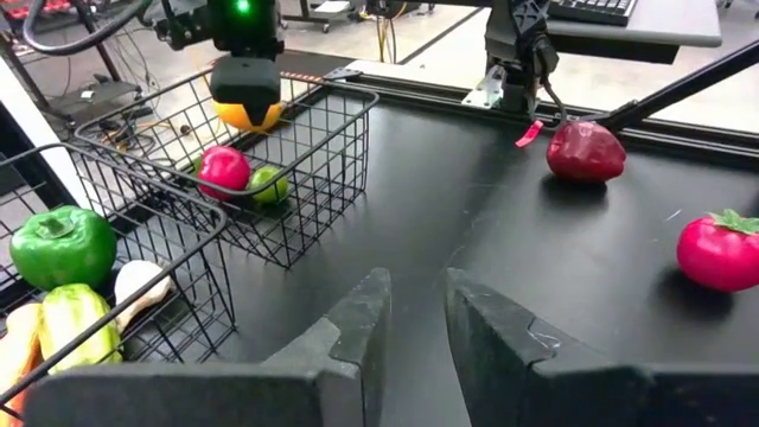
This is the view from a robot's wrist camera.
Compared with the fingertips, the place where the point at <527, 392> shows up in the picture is lower.
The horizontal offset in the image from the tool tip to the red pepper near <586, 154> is 9.0 in to the right.
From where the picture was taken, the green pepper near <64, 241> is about 14.2 in away.
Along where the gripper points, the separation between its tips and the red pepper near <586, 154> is 13.9 in.
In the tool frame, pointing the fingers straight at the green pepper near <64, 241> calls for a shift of 12.4 in to the left and 3.5 in down.
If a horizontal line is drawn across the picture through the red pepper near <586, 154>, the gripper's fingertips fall below it.
